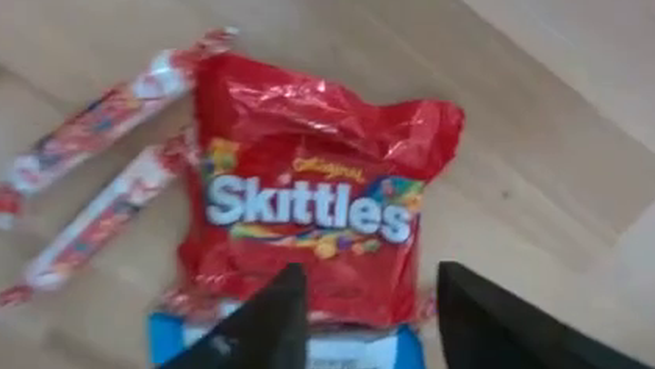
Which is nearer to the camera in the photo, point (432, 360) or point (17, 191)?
point (17, 191)

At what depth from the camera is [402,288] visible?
15.9 cm

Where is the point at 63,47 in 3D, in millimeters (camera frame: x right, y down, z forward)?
(-76, -39, 149)

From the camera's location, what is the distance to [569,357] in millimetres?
64

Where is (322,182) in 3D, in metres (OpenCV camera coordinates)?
(-0.001, -0.001, 0.147)

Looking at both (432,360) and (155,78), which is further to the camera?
(432,360)

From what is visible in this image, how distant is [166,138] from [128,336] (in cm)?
8.0

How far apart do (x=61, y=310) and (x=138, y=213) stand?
0.052 m

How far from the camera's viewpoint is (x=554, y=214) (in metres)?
0.161

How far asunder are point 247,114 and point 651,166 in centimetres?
12.2

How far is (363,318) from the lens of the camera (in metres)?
0.162

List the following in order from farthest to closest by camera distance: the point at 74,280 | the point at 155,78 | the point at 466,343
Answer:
the point at 74,280 > the point at 155,78 > the point at 466,343

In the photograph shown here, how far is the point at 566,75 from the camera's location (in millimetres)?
145

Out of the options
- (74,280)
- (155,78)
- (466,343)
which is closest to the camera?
(466,343)

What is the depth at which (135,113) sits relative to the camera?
146 millimetres

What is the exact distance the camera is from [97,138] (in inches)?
5.83

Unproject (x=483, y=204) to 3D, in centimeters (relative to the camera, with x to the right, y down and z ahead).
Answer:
(4.9, 0.6, 16.0)

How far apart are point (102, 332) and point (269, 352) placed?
0.469 ft

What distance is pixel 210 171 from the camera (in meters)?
0.149

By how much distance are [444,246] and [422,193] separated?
0.065 ft

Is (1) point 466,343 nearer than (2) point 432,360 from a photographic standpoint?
Yes

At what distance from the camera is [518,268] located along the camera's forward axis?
0.168 metres

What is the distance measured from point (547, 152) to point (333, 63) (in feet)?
0.229
